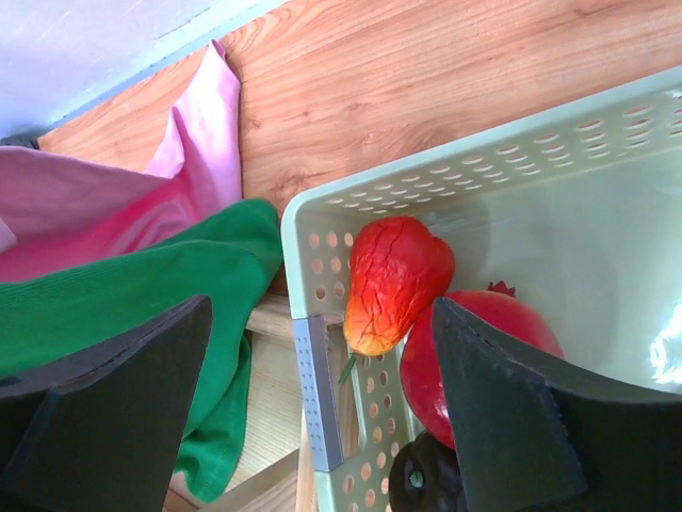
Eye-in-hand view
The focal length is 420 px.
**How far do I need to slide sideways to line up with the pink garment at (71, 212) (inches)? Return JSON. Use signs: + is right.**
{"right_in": -7}

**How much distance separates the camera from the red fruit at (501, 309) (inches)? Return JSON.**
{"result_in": 7}

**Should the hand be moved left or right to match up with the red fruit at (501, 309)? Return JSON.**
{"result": "right"}

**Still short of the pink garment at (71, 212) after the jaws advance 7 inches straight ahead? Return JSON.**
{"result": false}

